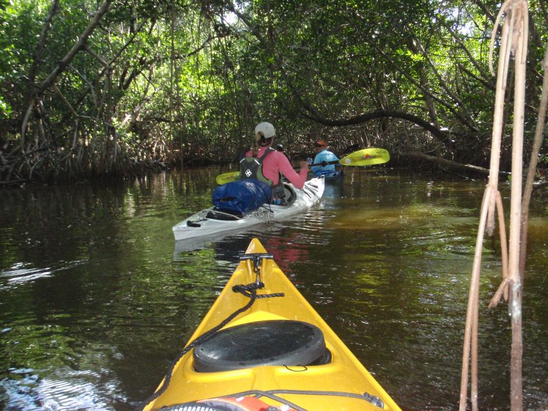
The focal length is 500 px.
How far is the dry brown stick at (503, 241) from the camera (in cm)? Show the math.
Endpoints: (500, 192), (492, 307)
True size ~ 19.7 cm
Size in pixels = sqrt((500 - 492)**2 + (307 - 192)**2) = 115 px
Distance = focal length * true size / size in pixels = 500 * 19.7 / 115 = 85.7 cm
